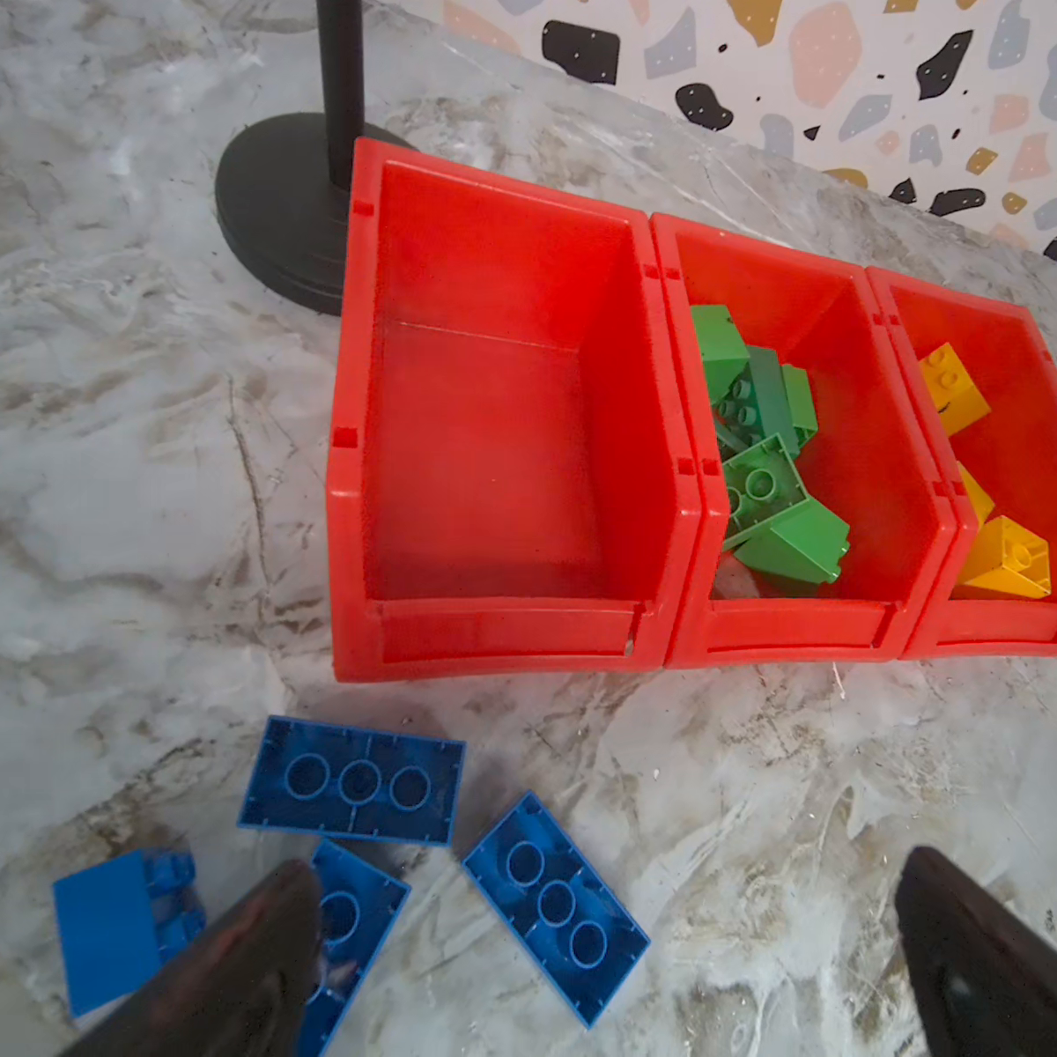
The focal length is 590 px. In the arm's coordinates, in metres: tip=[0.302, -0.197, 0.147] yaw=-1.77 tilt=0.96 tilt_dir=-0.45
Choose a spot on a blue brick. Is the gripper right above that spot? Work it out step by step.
Blue brick: pixel (126, 908)
Where the gripper would land: (477, 885)
Gap right in the picture: about -0.093 m
Gap up in the picture: about -0.004 m
Picture right, in the arm's axes = (cos(yaw), sin(yaw)) = (cos(-1.77), sin(-1.77)) = (-0.198, -0.980)
Picture up, in the arm's axes = (-sin(yaw), cos(yaw)) = (0.980, -0.198)
Move = gap right * picture right + gap up * picture up = -0.093 * (-0.198, -0.980) + (-0.004) * (0.980, -0.198) = (0.014, 0.092) m
Goal = tip + move = (0.302, -0.197) + (0.014, 0.092) = (0.316, -0.105) m
Length of the move = sqrt(0.014^2 + 0.092^2) = 0.093 m
Lined up (within 0.02 m)? 0.093 >= 0.02, so no
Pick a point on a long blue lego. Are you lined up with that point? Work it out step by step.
Long blue lego: pixel (361, 893)
Where the gripper would land: (477, 885)
Gap right in the picture: about -0.035 m
Gap up in the picture: about -0.001 m
Picture right, in the arm's axes = (cos(yaw), sin(yaw)) = (cos(-1.77), sin(-1.77)) = (-0.198, -0.980)
Picture up, in the arm's axes = (-sin(yaw), cos(yaw)) = (0.980, -0.198)
Move = gap right * picture right + gap up * picture up = -0.035 * (-0.198, -0.980) + (-0.001) * (0.980, -0.198) = (0.006, 0.034) m
Goal = tip + move = (0.302, -0.197) + (0.006, 0.034) = (0.308, -0.163) m
Length of the move = sqrt(0.006^2 + 0.034^2) = 0.035 m
Lined up (within 0.02 m)? 0.035 >= 0.02, so no
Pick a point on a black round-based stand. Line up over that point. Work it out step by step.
Black round-based stand: pixel (284, 170)
Where the gripper would land: (477, 885)
Gap right in the picture: about -0.116 m
Gap up in the picture: about 0.284 m
Picture right, in the arm's axes = (cos(yaw), sin(yaw)) = (cos(-1.77), sin(-1.77)) = (-0.198, -0.980)
Picture up, in the arm's axes = (-sin(yaw), cos(yaw)) = (0.980, -0.198)
Move = gap right * picture right + gap up * picture up = -0.116 * (-0.198, -0.980) + 0.284 * (0.980, -0.198) = (0.301, 0.057) m
Goal = tip + move = (0.302, -0.197) + (0.301, 0.057) = (0.603, -0.140) m
Length of the move = sqrt(0.301^2 + 0.057^2) = 0.306 m
Lined up already (within 0.02 m)? 0.306 >= 0.02, so no
